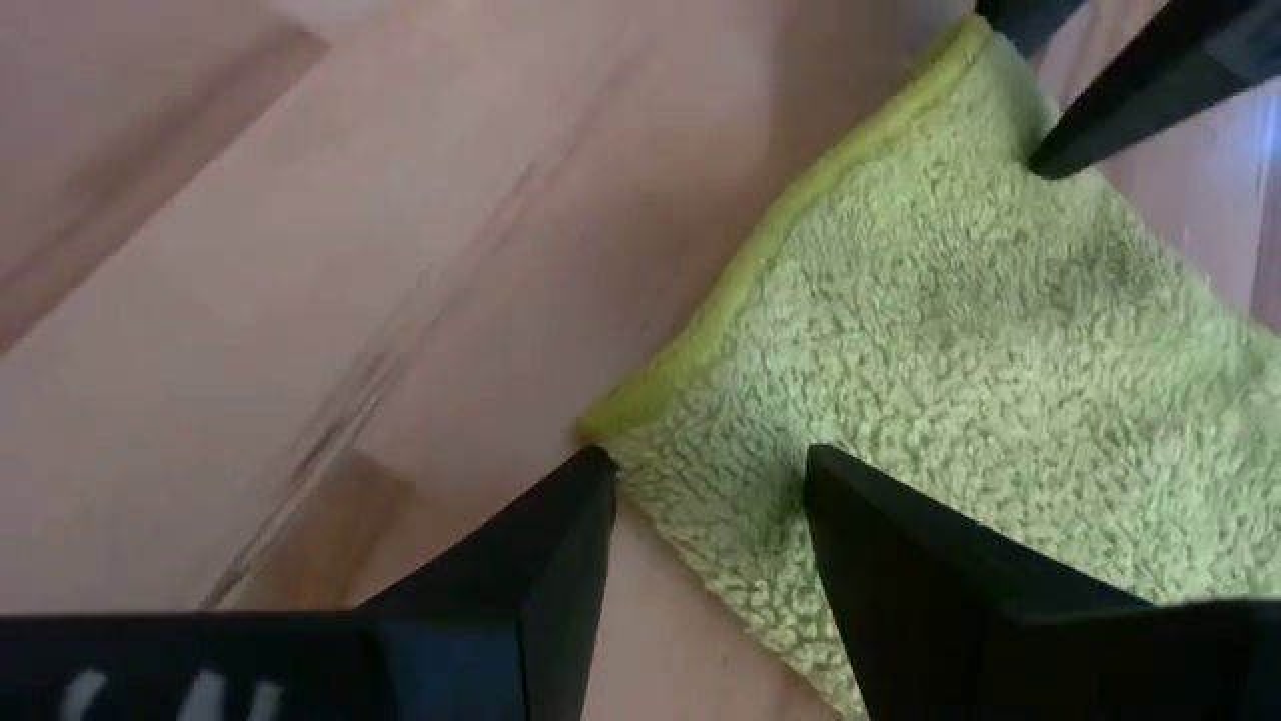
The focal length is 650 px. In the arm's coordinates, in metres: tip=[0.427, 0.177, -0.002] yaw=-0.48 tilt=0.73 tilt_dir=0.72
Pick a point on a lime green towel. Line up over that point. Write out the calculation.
Lime green towel: at (953, 323)
Spot straight below the gripper: (713, 472)
Error right in the image ≈ 0.056 m
Error up in the image ≈ 0.034 m
Image right, in the arm's axes = (cos(yaw), sin(yaw)) = (cos(-0.48), sin(-0.48)) = (0.887, -0.462)
Image up, in the arm's axes = (-sin(yaw), cos(yaw)) = (0.462, 0.887)
Move = error right * image right + error up * image up = 0.056 * (0.887, -0.462) + 0.034 * (0.462, 0.887) = (0.065, 0.004) m
Goal = tip + move = (0.427, 0.177) + (0.065, 0.004) = (0.492, 0.181) m
Length of the move = sqrt(0.065^2 + 0.004^2) = 0.065 m
Lined up already (within 0.02 m)? 0.065 >= 0.02, so no
